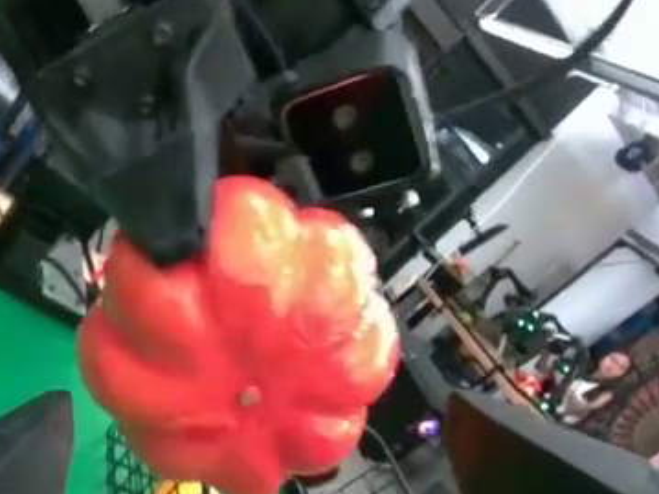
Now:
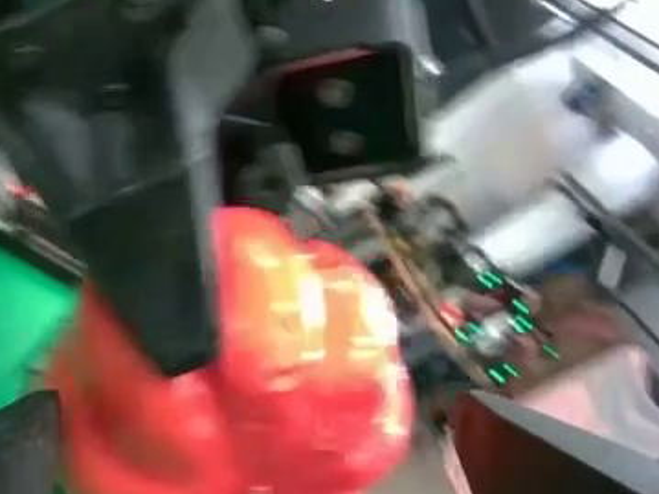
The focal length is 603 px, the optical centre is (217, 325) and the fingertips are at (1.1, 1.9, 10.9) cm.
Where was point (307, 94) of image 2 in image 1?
[321, 124]
